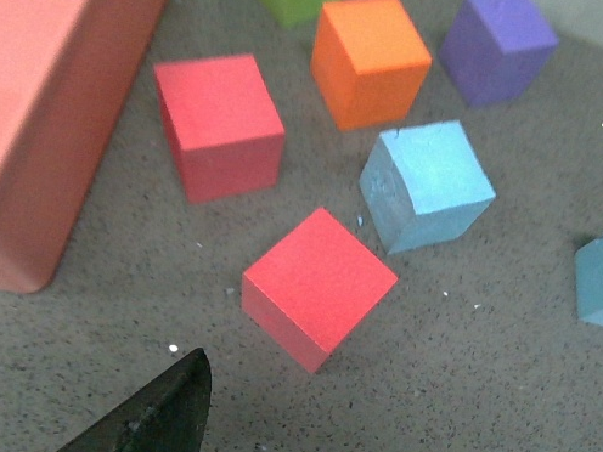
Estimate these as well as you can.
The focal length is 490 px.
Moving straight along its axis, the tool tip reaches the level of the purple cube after 32.2 cm.
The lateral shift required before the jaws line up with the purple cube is 9.1 cm to the right.
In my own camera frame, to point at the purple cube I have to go up.
